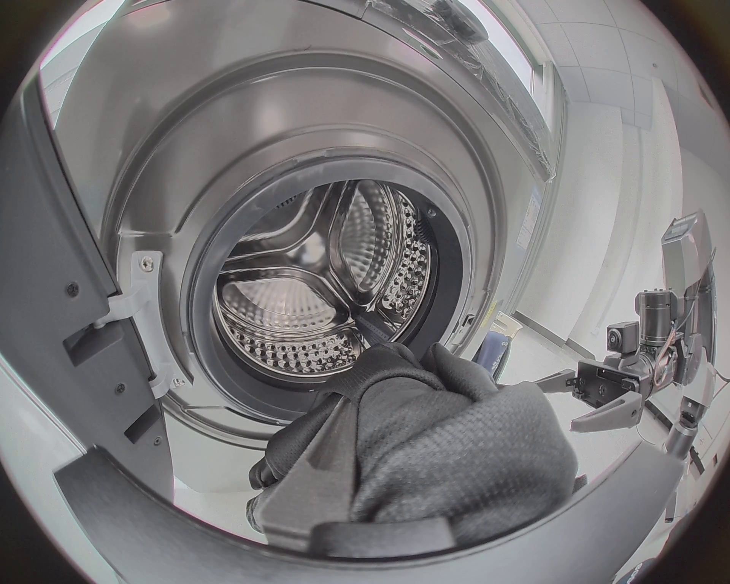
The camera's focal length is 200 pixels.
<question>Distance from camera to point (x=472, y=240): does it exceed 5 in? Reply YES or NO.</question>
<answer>YES</answer>
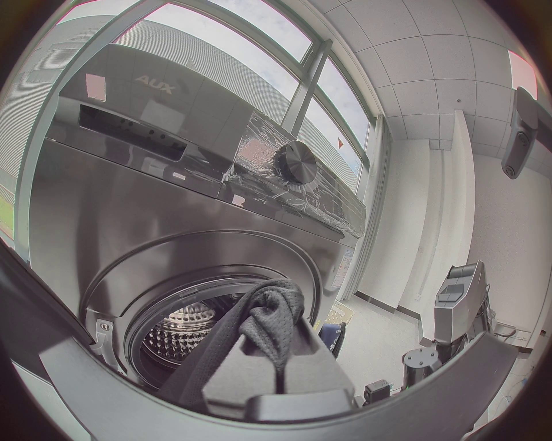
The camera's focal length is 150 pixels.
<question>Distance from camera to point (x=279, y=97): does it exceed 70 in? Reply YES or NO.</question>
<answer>NO</answer>
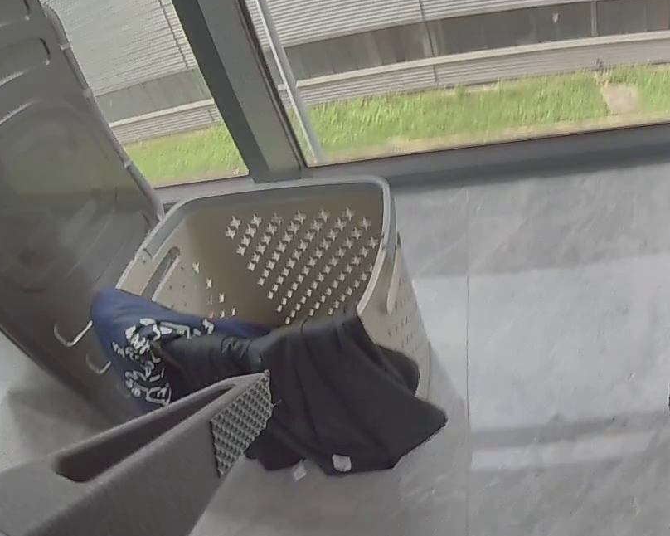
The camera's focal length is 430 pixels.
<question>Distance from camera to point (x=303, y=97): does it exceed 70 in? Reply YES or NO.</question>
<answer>NO</answer>
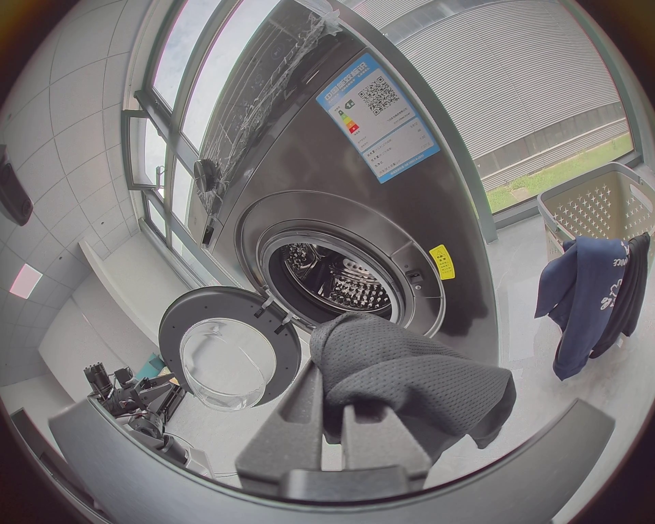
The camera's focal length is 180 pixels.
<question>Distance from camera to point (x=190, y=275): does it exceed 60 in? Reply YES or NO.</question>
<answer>YES</answer>
